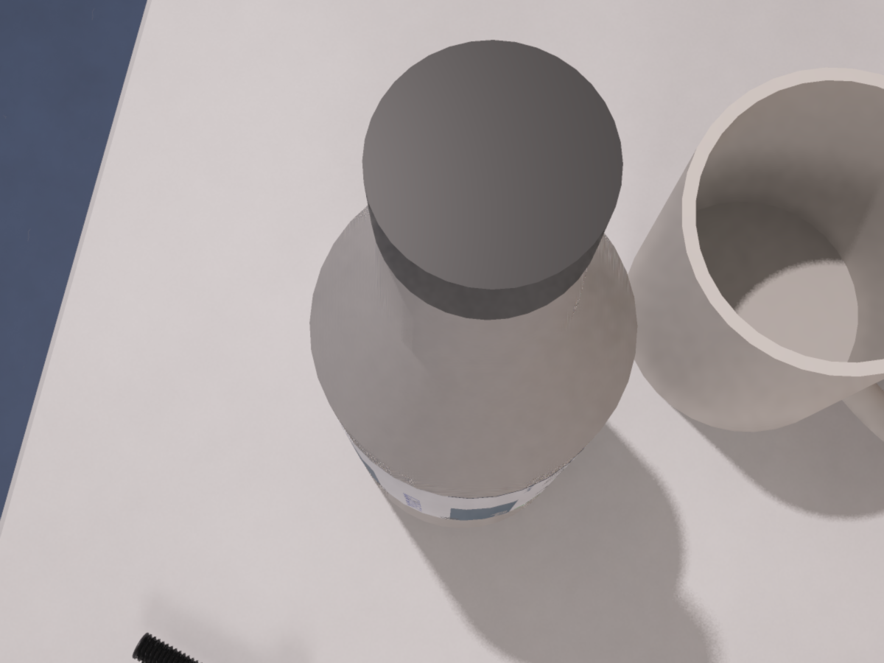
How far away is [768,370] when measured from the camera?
0.974ft

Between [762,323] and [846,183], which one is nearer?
[846,183]

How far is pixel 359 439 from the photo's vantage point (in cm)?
24.0

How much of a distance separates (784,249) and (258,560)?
174 mm

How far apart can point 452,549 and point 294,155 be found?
4.88 inches

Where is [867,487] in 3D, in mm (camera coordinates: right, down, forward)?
(120, 44, 377)

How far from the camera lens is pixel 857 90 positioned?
0.302 m

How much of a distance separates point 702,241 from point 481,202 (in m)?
0.244

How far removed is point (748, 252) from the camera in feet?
1.267

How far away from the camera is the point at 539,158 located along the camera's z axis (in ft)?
0.506

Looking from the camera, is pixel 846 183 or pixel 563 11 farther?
pixel 563 11

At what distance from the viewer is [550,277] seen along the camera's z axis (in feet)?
0.499

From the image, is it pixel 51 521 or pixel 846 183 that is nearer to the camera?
pixel 846 183

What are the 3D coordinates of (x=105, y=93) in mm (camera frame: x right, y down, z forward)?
(-276, -195, 1099)

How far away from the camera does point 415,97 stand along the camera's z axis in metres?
0.156

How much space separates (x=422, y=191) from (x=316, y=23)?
0.868ft

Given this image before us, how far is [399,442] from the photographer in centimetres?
23.1
